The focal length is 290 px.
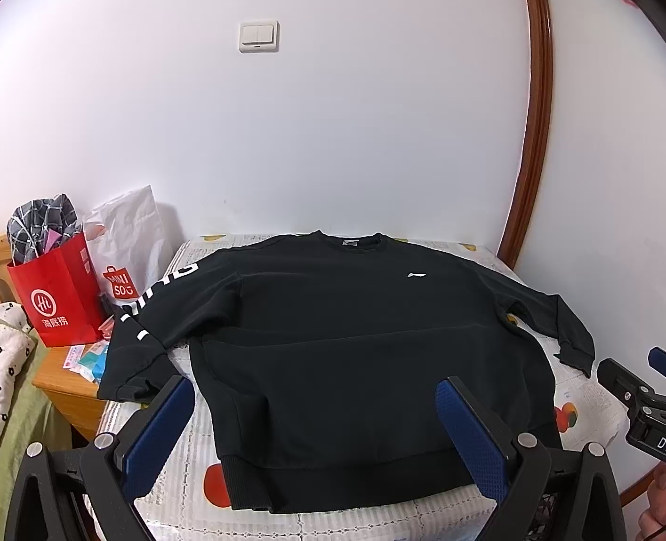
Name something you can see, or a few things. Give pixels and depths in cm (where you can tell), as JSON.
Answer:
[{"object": "black sweatshirt", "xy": [349, 346], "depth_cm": 38.5}, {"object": "fruit-print cloth", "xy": [236, 529], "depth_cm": 17.8}, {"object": "wooden nightstand", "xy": [71, 393]}]

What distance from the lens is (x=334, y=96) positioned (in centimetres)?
59.1

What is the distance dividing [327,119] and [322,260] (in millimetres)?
336

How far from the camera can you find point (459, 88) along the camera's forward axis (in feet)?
1.989

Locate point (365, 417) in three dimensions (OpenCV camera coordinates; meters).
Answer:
(0.038, 0.166, 0.296)

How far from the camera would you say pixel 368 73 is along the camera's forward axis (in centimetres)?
57.0

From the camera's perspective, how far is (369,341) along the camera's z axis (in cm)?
39.8

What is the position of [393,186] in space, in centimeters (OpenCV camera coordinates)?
(16.0, -22.1, 72.9)

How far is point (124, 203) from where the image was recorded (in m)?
0.515

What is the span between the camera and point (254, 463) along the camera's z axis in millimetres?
233

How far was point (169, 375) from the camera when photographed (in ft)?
1.051

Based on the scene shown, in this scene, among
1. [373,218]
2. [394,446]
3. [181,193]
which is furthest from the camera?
[373,218]

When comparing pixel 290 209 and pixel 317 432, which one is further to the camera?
pixel 290 209

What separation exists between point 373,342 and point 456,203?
0.573 meters

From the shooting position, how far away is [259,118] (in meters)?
0.590

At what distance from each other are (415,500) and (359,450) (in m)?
0.087

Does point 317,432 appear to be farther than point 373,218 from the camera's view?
No

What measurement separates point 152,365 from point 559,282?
0.974 m
